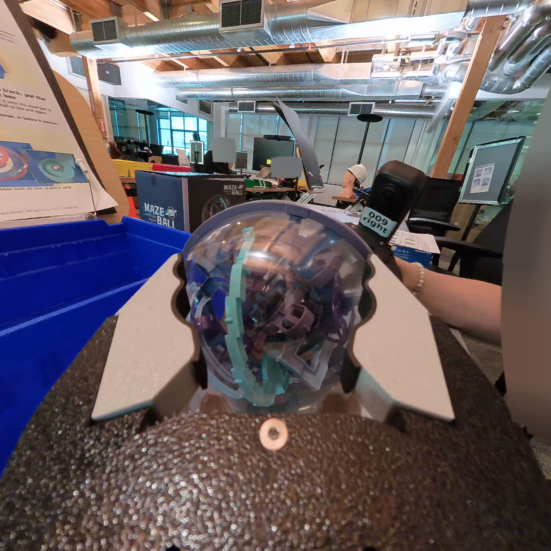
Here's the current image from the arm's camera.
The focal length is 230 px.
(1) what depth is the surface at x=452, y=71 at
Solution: Roughly 360.4 centimetres
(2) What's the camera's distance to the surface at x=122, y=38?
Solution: Roughly 380.4 centimetres
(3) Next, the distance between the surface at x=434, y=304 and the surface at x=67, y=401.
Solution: Roughly 41.0 centimetres
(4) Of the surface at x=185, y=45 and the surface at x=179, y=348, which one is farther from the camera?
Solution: The surface at x=185, y=45
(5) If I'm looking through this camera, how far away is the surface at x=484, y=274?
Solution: Roughly 95.5 centimetres
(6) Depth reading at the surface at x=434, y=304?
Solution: Roughly 34.7 centimetres
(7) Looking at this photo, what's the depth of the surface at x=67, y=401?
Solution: Roughly 5.9 centimetres
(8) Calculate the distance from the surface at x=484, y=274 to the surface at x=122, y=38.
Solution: Roughly 589.2 centimetres
